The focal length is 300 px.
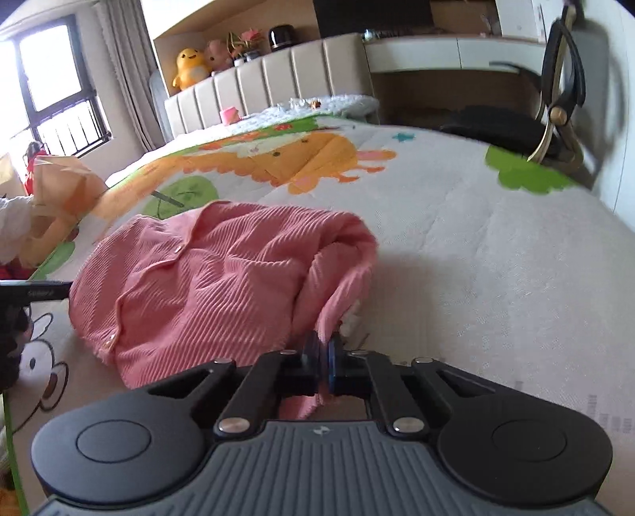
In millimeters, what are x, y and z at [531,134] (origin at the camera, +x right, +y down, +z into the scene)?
(679, -449, 711)

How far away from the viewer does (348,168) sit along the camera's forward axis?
1.323ft

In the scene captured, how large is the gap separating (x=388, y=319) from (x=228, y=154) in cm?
45.3

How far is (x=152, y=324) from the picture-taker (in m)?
0.15

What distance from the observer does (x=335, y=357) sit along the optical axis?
0.326 ft

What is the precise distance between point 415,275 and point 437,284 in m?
0.02

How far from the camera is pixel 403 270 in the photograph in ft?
0.72

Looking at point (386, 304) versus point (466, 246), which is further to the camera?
point (466, 246)

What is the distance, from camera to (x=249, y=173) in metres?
0.45

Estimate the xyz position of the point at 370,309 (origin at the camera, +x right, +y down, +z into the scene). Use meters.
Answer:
(0.032, 0.025, 0.197)

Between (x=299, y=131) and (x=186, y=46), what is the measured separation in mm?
1809

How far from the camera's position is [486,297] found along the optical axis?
0.592ft

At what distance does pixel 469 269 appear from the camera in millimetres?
203

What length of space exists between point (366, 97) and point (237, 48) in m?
0.96

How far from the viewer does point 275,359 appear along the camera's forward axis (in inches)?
3.48

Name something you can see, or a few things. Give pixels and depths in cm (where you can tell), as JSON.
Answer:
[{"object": "cardigan", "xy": [206, 278], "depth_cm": 14.9}, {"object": "padded headboard", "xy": [277, 83], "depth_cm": 130.9}, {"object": "orange garment", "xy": [64, 186]}, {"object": "black office chair", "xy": [556, 99]}]

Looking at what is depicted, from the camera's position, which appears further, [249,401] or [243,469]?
[249,401]

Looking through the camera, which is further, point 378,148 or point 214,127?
point 214,127
